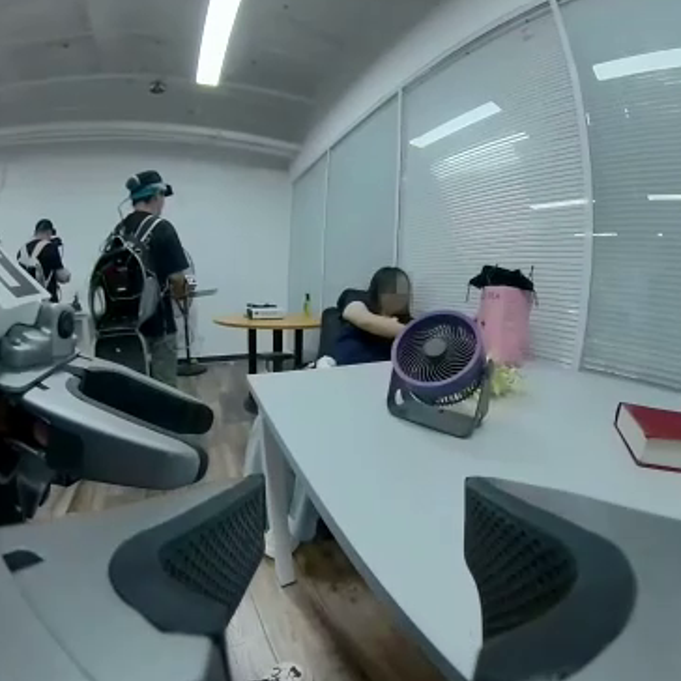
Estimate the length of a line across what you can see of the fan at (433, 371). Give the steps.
Real span ~ 15.4 cm
Endpoints: (394, 368), (489, 376)
Span in the image = sqrt((489 - 394)**2 + (376 - 368)**2) = 95 px
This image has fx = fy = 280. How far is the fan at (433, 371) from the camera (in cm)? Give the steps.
Distance = focal length * real span / span in the image = 280 * 15.4 / 95 = 45.4 cm
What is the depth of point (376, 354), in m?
1.33
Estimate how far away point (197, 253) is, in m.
3.26
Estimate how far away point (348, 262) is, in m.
2.31
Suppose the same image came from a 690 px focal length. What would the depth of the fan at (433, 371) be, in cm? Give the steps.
Distance = focal length * real span / span in the image = 690 * 15.4 / 95 = 111.9 cm
